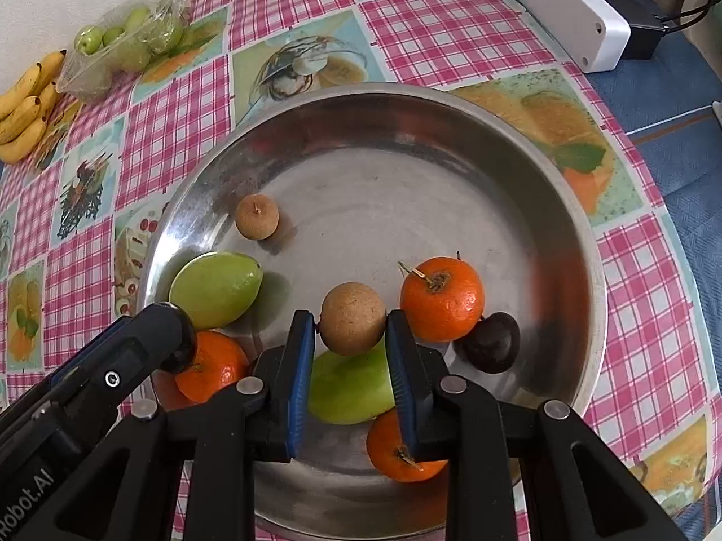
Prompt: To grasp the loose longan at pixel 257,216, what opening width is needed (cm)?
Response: Somewhere near 2.6 cm.

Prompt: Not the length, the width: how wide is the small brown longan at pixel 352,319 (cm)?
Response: The small brown longan at pixel 352,319: about 2.2 cm.

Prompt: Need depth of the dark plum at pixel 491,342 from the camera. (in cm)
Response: Roughly 13.4 cm.

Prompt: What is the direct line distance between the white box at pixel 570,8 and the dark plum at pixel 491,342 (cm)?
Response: 23.1 cm

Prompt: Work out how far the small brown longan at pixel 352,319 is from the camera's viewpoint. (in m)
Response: It's 0.113 m away.

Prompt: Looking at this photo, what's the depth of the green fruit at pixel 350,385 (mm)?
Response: Close to 130 mm.

